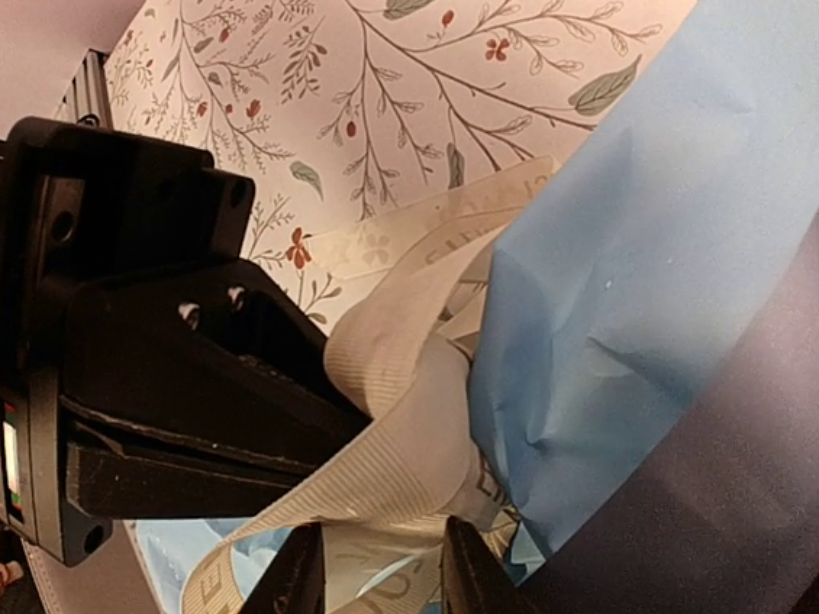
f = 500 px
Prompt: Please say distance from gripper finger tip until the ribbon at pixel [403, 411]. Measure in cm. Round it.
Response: roughly 3 cm

